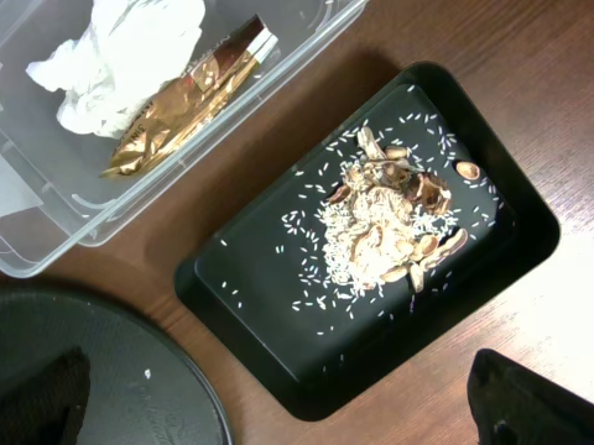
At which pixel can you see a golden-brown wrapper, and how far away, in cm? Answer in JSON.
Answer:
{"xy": [187, 105], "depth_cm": 30.6}

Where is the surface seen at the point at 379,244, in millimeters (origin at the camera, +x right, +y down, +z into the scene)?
(71, 19, 355)

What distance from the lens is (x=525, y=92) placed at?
33.9 cm

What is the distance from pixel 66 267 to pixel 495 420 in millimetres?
380

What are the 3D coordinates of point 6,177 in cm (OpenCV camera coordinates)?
(-22.9, -3.6, 30.3)

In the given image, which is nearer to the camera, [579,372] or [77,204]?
[77,204]

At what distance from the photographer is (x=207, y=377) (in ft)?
1.266

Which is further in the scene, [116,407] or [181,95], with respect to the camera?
[116,407]

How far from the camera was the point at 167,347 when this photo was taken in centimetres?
37.7

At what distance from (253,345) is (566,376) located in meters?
0.300

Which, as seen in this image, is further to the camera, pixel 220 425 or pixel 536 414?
pixel 220 425

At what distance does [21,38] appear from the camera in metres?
0.319

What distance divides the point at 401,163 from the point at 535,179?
4.64 inches

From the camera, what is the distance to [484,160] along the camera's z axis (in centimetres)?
33.7

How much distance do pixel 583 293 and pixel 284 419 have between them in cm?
30.5

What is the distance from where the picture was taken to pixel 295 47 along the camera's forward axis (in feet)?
1.063

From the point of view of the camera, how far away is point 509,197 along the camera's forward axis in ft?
1.138

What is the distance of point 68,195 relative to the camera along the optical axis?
343 mm
